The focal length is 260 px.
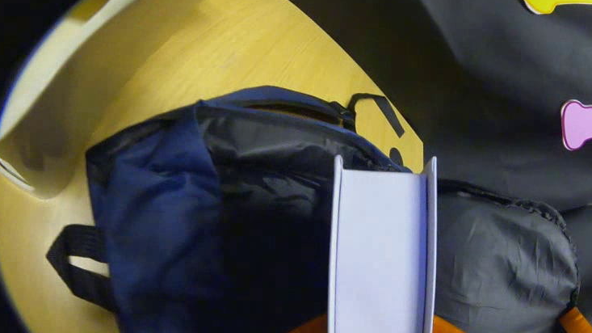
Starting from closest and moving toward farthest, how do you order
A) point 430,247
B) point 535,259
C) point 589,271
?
point 430,247
point 535,259
point 589,271

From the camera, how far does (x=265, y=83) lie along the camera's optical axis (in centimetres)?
27.6

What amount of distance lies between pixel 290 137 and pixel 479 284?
180 mm

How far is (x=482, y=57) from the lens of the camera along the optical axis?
0.304 metres

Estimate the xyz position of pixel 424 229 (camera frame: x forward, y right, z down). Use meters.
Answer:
(0.085, 0.048, 0.027)

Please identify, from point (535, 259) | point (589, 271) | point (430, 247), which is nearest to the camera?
point (430, 247)

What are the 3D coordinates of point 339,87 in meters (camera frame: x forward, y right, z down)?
(0.372, 0.058, -0.137)

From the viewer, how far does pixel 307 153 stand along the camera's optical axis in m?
0.206

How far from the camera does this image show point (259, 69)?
0.892ft

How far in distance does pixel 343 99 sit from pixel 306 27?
146 mm

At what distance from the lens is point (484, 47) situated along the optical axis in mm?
287

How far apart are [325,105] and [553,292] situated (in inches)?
13.02

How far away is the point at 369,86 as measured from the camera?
1.451 feet

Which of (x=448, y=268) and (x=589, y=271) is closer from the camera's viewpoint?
(x=448, y=268)

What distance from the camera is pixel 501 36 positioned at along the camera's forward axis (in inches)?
10.08

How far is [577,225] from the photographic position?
12.85 inches

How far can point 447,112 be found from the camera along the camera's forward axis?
459mm

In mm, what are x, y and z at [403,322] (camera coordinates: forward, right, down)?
(74, 37, 67)

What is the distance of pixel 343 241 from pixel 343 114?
0.268 meters

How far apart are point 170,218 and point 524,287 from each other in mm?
246

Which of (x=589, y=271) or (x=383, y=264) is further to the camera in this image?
(x=589, y=271)

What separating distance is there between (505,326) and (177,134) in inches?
10.50

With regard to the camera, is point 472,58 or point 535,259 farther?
point 472,58
